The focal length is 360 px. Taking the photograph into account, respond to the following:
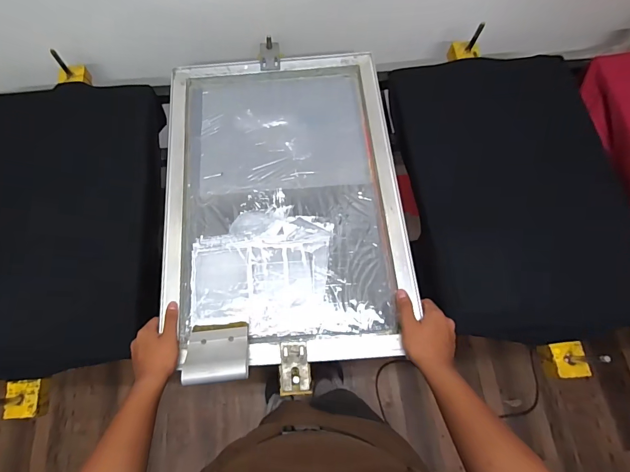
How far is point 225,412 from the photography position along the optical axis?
1343 millimetres

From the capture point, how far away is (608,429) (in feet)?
4.779

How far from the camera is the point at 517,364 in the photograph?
1.464 metres

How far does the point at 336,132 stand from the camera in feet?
2.629

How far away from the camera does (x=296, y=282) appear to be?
2.228 ft

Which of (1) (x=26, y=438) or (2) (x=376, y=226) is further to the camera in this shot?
(1) (x=26, y=438)

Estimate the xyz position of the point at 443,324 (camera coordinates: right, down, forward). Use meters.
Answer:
(0.210, 0.148, 0.622)

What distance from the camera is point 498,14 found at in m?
1.171

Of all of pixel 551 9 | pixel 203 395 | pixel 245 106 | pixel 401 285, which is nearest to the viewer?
pixel 401 285

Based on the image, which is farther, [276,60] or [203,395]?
[203,395]

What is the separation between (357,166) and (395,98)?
8.77 inches

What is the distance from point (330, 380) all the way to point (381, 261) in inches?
33.49

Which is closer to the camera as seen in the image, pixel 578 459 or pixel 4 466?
pixel 4 466

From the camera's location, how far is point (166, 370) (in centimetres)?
55.8

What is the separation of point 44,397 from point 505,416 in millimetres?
1533

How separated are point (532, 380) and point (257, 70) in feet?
4.827

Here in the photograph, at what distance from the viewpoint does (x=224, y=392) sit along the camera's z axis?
1.366 meters

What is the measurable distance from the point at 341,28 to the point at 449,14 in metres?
0.331

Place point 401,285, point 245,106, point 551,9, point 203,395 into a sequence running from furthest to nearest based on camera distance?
point 203,395 > point 551,9 > point 245,106 > point 401,285

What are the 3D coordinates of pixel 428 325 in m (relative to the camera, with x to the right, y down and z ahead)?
(0.185, 0.149, 0.620)

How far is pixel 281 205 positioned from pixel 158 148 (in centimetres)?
34.0

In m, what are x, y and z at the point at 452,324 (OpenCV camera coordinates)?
(0.229, 0.150, 0.637)

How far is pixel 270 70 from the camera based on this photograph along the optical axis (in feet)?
2.693
